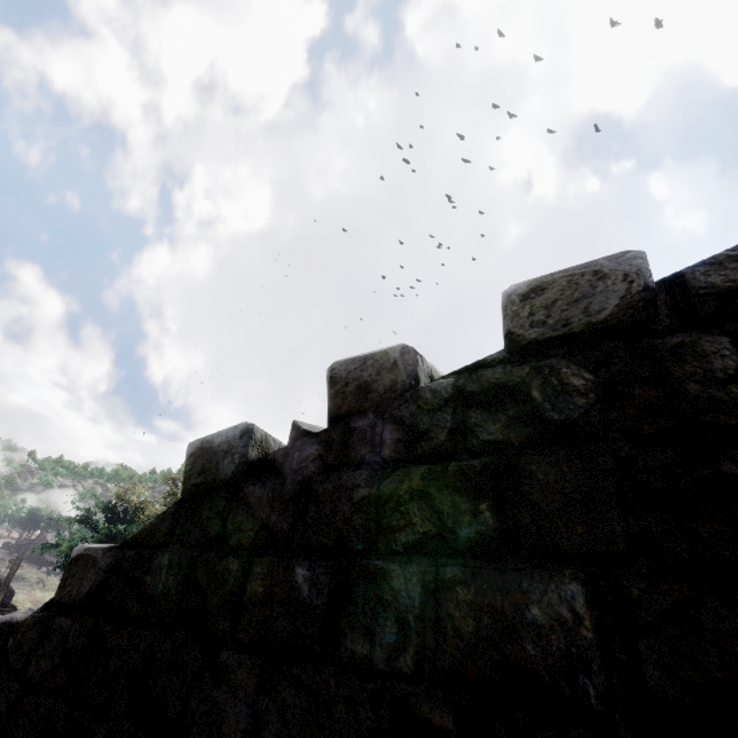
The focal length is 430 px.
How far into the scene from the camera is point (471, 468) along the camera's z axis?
6.60ft

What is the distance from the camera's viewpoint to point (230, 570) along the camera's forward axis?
2.44 metres

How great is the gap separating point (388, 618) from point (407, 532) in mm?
372

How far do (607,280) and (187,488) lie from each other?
9.57 feet

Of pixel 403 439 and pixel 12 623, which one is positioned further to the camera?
pixel 12 623

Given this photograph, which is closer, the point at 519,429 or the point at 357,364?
the point at 519,429

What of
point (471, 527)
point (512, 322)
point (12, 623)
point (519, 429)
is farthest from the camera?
point (12, 623)

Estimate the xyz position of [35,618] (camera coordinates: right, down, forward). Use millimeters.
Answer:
(-2636, 1973, 3148)

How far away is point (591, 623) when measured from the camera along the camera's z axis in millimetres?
1473

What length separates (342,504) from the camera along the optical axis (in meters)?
2.28

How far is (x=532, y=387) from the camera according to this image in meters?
2.08

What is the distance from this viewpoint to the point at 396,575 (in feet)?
6.28

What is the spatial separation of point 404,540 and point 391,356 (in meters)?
1.07

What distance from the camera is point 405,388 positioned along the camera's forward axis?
2.49 metres

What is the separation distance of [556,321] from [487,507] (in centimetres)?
97

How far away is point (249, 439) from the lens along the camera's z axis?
2.97m

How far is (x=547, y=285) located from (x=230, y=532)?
234cm

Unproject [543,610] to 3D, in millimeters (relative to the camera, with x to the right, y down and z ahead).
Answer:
(636, 888, 1563)

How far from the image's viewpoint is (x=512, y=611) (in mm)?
1609

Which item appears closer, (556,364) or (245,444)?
(556,364)

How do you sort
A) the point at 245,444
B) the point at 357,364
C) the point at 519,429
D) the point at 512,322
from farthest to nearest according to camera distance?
1. the point at 245,444
2. the point at 357,364
3. the point at 512,322
4. the point at 519,429

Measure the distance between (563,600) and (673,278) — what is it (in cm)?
148

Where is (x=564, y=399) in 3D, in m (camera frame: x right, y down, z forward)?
(0.87, 0.14, 1.97)
